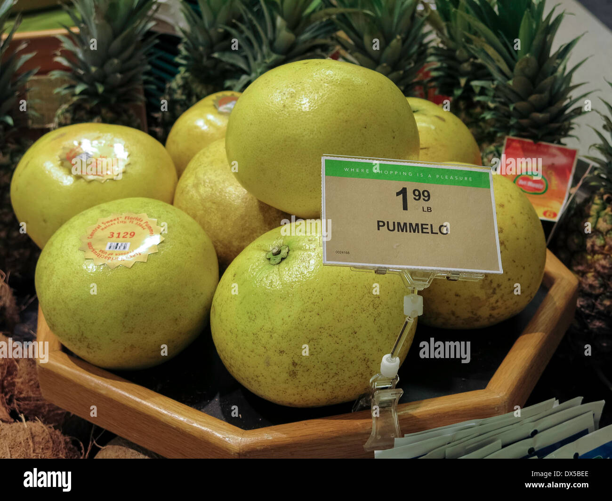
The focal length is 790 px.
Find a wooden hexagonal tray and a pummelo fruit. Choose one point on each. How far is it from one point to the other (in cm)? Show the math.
Wooden hexagonal tray: pixel (310, 431), depth ≈ 62.1 cm
Pummelo fruit: pixel (304, 321), depth ≈ 60.4 cm
Difference in the image plane ≈ 8.8 cm
Depth difference = 62.1 - 60.4 = 1.7 cm
Total distance = sqrt(difference in the image plane^2 + depth difference^2) = sqrt(8.8^2 + 1.7^2) = 9.0 cm
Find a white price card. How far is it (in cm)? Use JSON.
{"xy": [409, 216], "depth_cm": 57.4}
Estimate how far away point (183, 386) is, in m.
0.689
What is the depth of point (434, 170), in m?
0.589
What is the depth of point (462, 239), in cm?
57.4
